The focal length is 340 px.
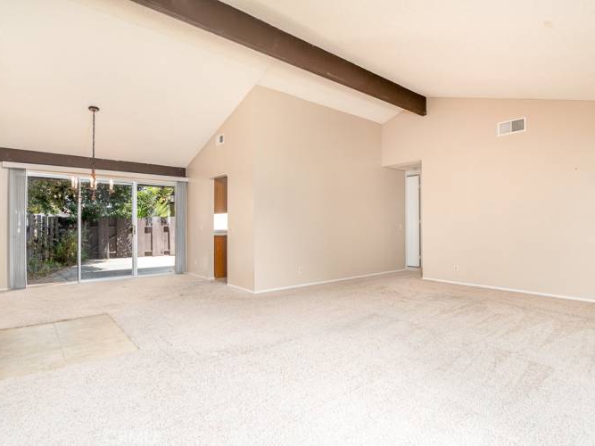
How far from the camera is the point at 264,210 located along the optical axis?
18.0 feet

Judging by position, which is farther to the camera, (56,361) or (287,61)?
(287,61)

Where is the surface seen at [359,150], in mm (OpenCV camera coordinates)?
(1276, -1480, 6899)

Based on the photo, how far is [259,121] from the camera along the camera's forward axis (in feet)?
17.9

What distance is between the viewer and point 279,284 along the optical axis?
566cm

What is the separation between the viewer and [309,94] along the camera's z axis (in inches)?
232

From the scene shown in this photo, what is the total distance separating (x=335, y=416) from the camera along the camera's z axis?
194 cm

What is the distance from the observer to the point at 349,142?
6.71m

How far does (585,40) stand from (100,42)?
203 inches

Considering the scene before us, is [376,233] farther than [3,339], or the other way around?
[376,233]

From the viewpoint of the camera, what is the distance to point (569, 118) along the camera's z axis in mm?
4798

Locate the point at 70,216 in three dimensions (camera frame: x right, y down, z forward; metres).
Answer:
(-4.35, -0.13, 6.71)

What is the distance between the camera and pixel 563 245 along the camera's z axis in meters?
4.88

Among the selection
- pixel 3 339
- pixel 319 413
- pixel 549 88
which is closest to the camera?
pixel 319 413

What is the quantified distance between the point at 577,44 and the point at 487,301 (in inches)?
127

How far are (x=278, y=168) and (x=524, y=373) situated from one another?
4.28 m

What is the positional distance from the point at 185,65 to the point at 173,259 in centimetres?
475

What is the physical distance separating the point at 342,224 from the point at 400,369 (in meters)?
4.12

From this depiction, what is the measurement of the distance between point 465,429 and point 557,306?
3.65 meters

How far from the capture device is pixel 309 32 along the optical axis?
13.2 feet

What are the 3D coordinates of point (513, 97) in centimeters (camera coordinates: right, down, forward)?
(342, -198, 528)

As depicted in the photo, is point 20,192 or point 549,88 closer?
point 549,88

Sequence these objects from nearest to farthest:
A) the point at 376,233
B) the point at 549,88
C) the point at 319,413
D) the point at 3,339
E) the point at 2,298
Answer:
the point at 319,413
the point at 3,339
the point at 549,88
the point at 2,298
the point at 376,233
